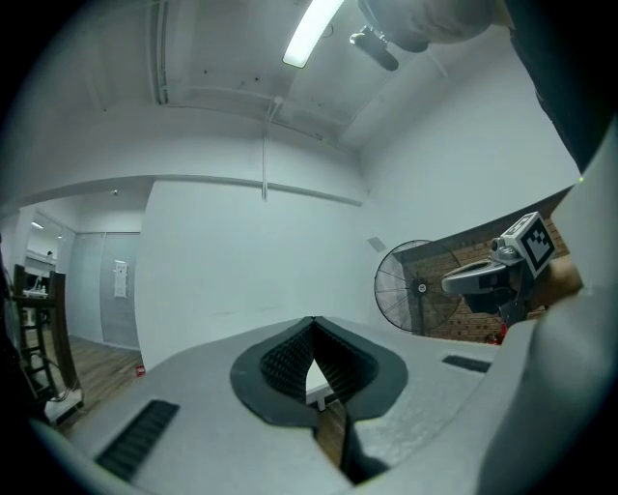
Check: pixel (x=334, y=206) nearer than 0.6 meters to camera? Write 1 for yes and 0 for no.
0
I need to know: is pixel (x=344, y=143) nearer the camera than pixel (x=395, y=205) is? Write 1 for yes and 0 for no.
0
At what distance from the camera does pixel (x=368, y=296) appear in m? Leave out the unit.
1.5
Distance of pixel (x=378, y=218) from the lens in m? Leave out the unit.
1.7
